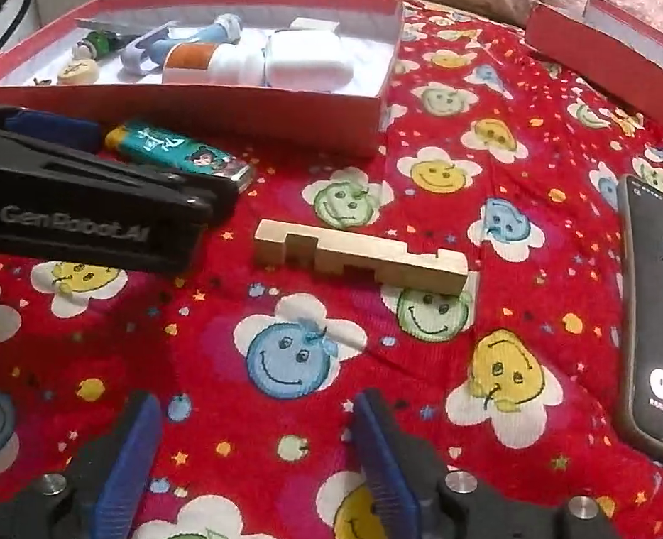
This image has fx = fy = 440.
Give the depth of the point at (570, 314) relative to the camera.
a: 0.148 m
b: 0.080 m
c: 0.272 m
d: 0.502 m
a
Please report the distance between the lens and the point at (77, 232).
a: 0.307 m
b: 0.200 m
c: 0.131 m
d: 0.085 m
d
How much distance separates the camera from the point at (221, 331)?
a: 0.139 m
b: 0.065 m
a
